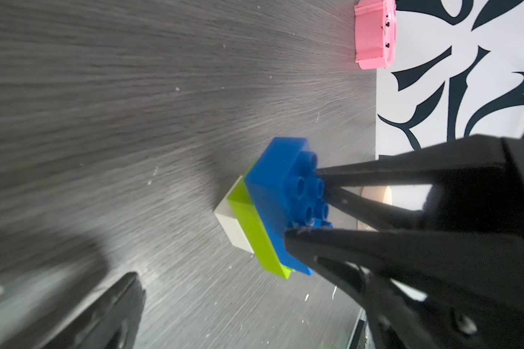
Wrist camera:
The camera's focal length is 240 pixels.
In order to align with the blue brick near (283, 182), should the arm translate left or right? Right
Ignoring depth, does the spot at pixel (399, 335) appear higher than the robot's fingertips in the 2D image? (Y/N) N
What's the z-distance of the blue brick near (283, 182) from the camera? Roughly 0.096 meters
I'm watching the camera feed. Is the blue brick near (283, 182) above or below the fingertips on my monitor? Above
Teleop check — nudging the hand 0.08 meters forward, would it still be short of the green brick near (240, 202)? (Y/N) N
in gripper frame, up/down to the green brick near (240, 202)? Up 0.011 meters
